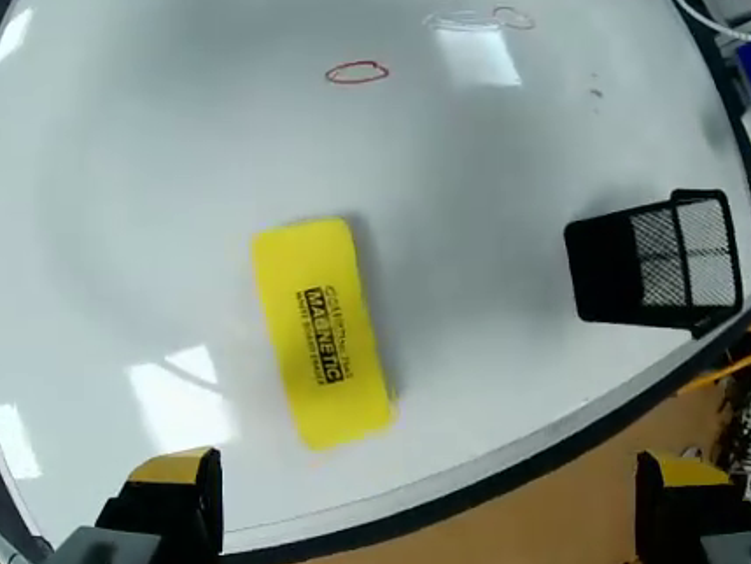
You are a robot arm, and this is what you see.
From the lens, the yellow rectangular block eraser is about 16.5 cm away.
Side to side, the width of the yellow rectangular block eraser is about 4.7 cm.
